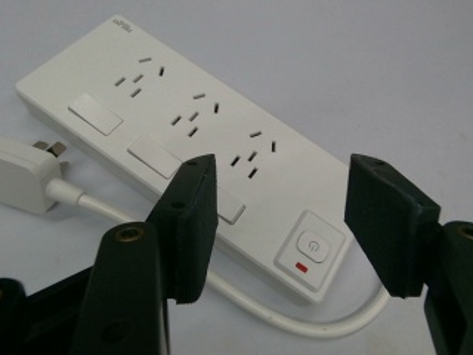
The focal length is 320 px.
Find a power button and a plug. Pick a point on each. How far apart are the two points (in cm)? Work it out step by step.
Power button: at (312, 247), depth: about 17.5 cm
Plug: at (12, 173), depth: about 15.9 cm
Gap in the image plane: about 15.7 cm
Depth gap = 17.5 - 15.9 = 1.6 cm
Straight-line distance = sqrt(gap in the image plane^2 + depth gap^2) = sqrt(15.7^2 + 1.6^2) = 15.8 cm
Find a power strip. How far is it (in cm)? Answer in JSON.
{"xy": [185, 139], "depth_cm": 19.0}
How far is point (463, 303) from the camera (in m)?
0.061
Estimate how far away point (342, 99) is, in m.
0.257
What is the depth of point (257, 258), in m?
0.170
